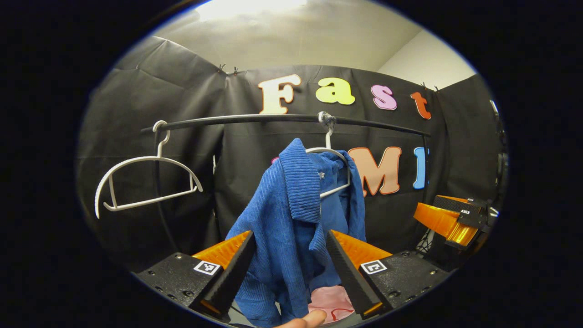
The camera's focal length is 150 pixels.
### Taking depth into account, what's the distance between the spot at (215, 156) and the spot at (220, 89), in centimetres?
47.6 centimetres.

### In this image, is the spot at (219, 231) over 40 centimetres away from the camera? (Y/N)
Y.

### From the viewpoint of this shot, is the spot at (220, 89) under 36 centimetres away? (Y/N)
N.

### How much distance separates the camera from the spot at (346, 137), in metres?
0.672 metres.

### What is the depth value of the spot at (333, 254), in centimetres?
10.6 centimetres.

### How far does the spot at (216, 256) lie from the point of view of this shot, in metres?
0.079 metres.

